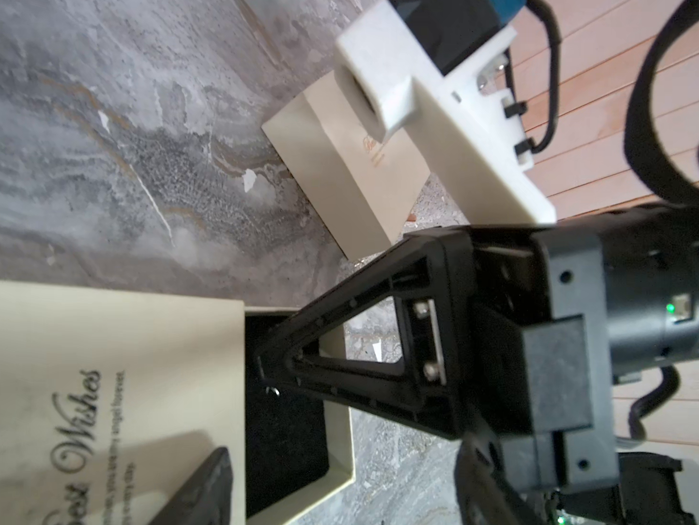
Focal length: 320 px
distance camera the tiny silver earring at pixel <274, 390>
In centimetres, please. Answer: about 13 centimetres
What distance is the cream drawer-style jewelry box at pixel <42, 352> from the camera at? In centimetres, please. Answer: about 7 centimetres
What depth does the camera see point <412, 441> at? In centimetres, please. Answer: about 22 centimetres
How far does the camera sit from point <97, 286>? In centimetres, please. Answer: about 11 centimetres
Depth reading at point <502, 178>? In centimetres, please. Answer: about 9 centimetres
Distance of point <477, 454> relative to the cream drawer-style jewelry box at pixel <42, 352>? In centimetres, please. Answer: about 11 centimetres
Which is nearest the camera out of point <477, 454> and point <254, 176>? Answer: point <477, 454>
